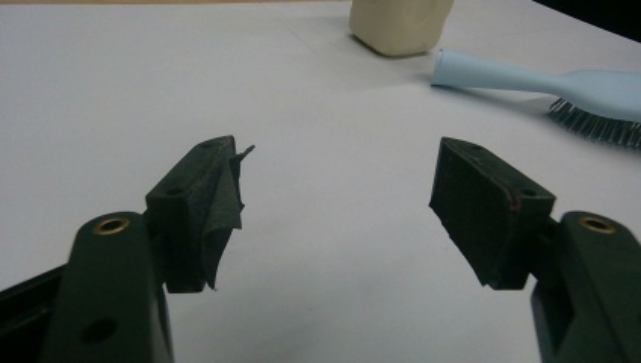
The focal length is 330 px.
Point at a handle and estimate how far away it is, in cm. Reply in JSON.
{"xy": [461, 71], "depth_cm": 28.6}
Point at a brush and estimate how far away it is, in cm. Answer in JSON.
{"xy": [594, 109], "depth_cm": 25.5}
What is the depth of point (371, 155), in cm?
21.9
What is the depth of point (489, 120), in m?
0.274
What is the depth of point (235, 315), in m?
0.131
